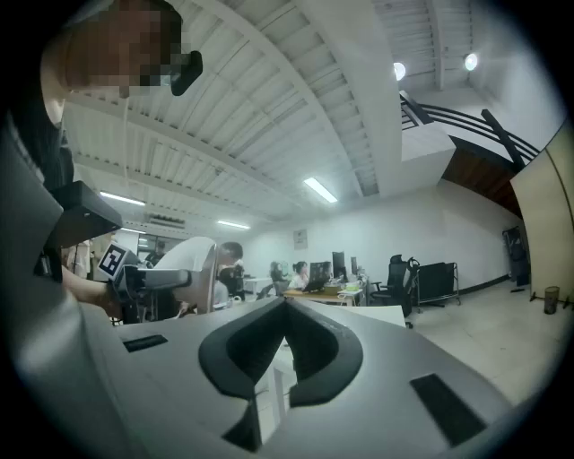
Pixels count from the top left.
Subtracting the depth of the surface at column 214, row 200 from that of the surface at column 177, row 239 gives 0.71 m.
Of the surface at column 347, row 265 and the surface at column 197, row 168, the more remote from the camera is the surface at column 347, row 265.
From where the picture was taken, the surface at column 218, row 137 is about 1.93 m away.
